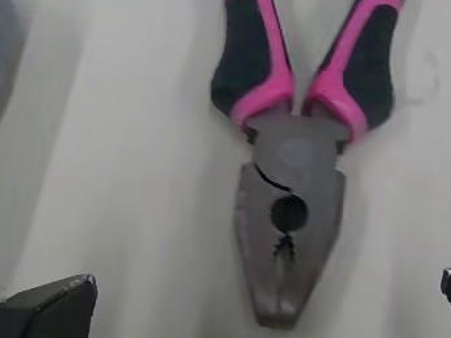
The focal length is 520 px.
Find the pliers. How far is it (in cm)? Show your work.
Position in the image: (295, 207)
Opposite edges: (222, 113), (369, 128)
Size in the image = √((369 − 222)² + (128 − 113)²) = 148 px
Real size ≈ 4.0 cm
Distance = focal length × real size / size in the image = 520 × 4.0 / 148 = 14.1 cm
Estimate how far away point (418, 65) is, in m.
0.154
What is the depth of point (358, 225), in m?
0.139
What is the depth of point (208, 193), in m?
0.146
